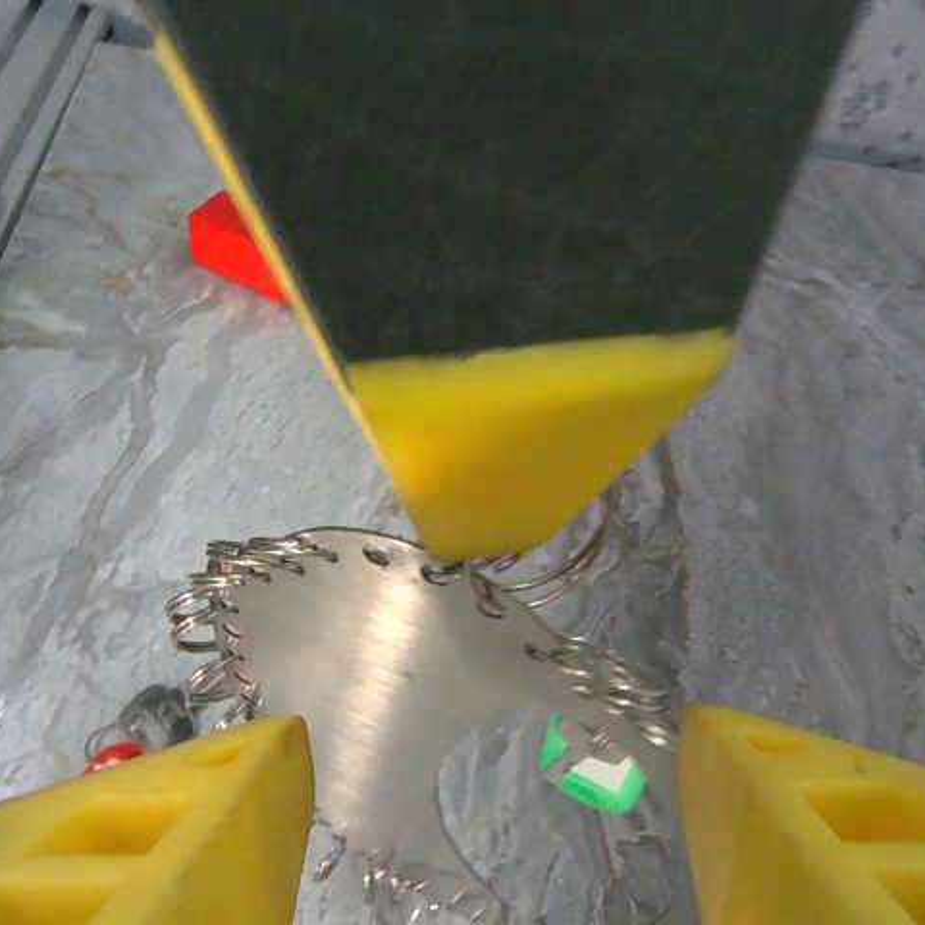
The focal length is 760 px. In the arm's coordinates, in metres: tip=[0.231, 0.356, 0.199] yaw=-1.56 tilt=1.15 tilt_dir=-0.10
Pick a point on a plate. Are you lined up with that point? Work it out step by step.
Plate: at (351, 665)
Spot straight below the gripper: below the picture
Gap right in the picture ≈ -0.017 m
Gap up in the picture ≈ 0.028 m
Picture right, in the arm's axes = (cos(yaw), sin(yaw)) = (cos(-1.56), sin(-1.56)) = (0.011, -1.000)
Picture up, in the arm's axes = (-sin(yaw), cos(yaw)) = (1.000, 0.011)
Move = gap right × picture right + gap up × picture up = -0.017 × (0.011, -1.000) + 0.028 × (1.000, 0.011) = (0.028, 0.017) m
Goal = tip + move = (0.231, 0.356) + (0.028, 0.017) = (0.259, 0.373) m
Distance to move = √(0.028² + 0.017²) = 0.033 m
Lined up (within 0.02 m)? 0.033 ≥ 0.02, so no
